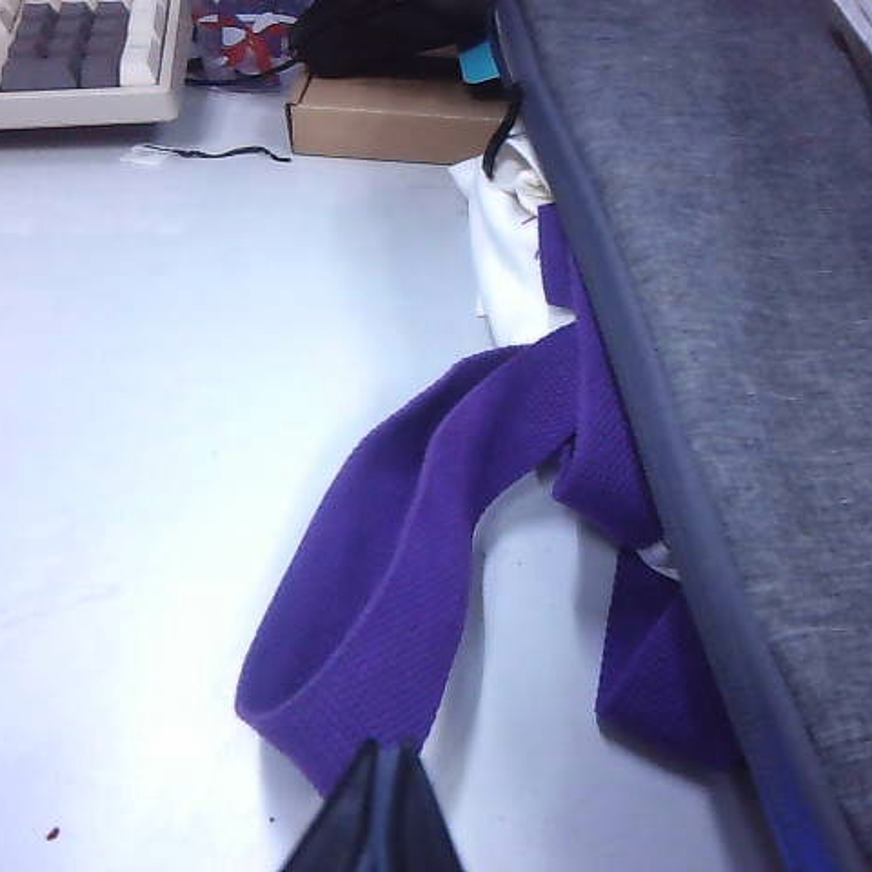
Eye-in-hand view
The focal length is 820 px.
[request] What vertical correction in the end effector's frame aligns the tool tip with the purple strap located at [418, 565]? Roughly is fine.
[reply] 6 cm down
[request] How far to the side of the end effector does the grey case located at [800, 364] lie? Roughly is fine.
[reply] 9 cm right
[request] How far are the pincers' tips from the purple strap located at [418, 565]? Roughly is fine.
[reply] 12 cm
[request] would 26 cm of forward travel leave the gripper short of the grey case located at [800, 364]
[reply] No
